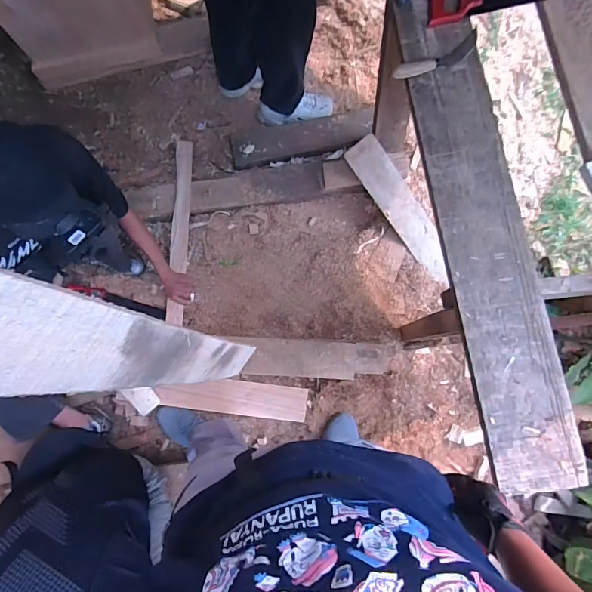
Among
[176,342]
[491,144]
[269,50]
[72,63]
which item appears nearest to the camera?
[176,342]

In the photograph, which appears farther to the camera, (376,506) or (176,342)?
(176,342)

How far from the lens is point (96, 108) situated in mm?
1605

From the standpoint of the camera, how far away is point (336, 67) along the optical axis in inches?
65.37

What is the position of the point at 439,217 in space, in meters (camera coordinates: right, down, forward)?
(0.279, -0.151, 0.847)

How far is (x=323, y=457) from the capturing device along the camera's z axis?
1.555ft

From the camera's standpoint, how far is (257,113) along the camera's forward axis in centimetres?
158.1

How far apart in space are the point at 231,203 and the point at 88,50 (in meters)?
0.701

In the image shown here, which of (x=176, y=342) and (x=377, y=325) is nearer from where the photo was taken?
(x=176, y=342)

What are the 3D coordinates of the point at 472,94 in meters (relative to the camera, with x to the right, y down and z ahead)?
(0.355, -0.406, 0.888)

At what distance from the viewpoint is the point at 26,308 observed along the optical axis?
0.259 meters

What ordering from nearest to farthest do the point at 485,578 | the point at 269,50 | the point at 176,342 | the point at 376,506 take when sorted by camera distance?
1. the point at 485,578
2. the point at 376,506
3. the point at 176,342
4. the point at 269,50

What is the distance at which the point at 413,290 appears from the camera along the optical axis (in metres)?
1.472

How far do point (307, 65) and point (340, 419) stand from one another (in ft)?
4.353

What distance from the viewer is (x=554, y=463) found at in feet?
2.451

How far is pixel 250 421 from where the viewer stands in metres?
1.385

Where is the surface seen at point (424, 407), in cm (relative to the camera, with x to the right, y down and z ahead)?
(41.9, 36.7, 138.0)

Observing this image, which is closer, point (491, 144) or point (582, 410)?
point (491, 144)

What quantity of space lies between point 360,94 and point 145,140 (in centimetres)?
82.0

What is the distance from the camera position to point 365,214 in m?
1.547

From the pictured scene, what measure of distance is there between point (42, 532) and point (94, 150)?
1249mm

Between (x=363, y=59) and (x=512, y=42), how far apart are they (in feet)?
3.194

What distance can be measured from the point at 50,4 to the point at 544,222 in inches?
77.78
